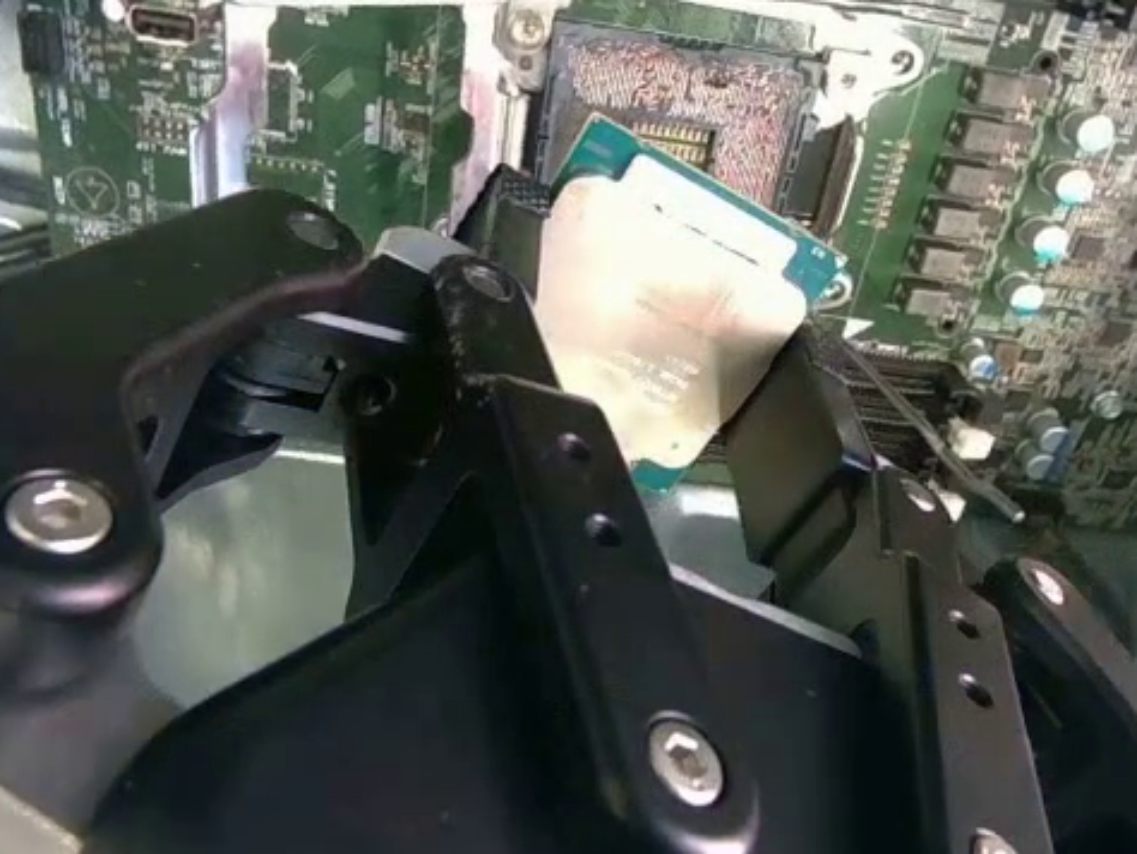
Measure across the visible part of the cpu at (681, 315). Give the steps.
Actual span ≈ 4.5 cm
Opposite edges: (550, 200), (758, 382)
Span in the image = √((758 − 550)² + (382 − 200)²) = 276 px
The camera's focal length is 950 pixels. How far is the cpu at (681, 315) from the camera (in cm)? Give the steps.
Depth = focal length × actual span / span in the image = 950 × 4.5 / 276 = 15.5 cm
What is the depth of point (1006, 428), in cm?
25.6
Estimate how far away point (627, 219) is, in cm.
14.0
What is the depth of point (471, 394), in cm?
9.6
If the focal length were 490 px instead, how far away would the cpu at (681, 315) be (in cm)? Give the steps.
Depth = focal length × actual span / span in the image = 490 × 4.5 / 276 = 8.0 cm
